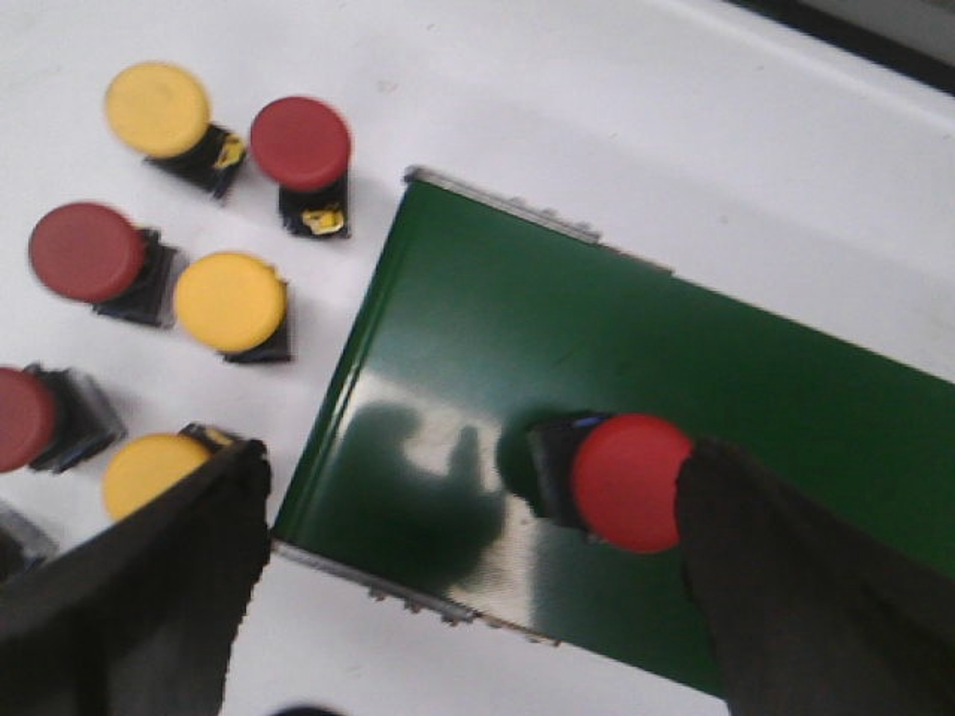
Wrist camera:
1. Please state the horizontal and vertical adjustment that aligns the gripper's axis with the red button at (87, 252).
Slide 13.6 centimeters to the left and 0.5 centimeters up.
2. Advance the TCP 12 centimeters along its approach direction: would it remain short of the red button at (87, 252)? Write 1 for yes and 0 for no.
1
